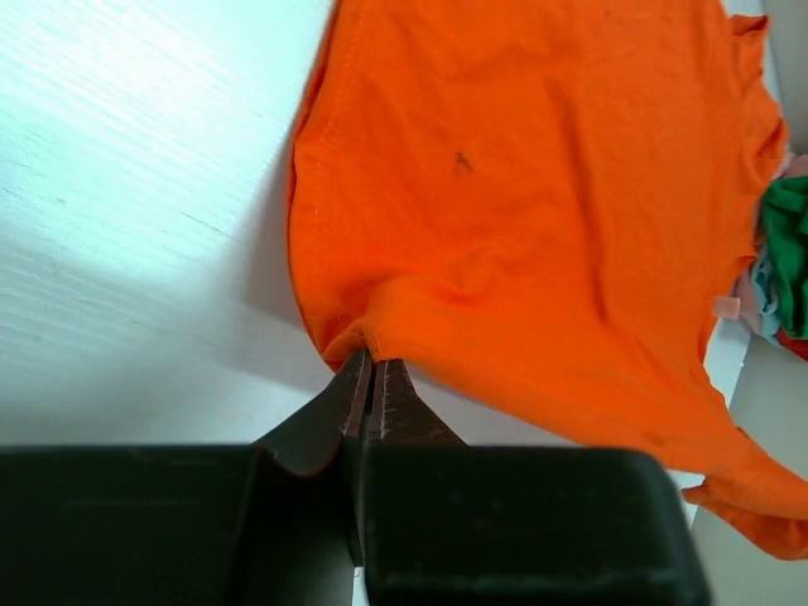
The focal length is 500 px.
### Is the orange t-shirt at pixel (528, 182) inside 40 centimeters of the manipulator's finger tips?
Yes.

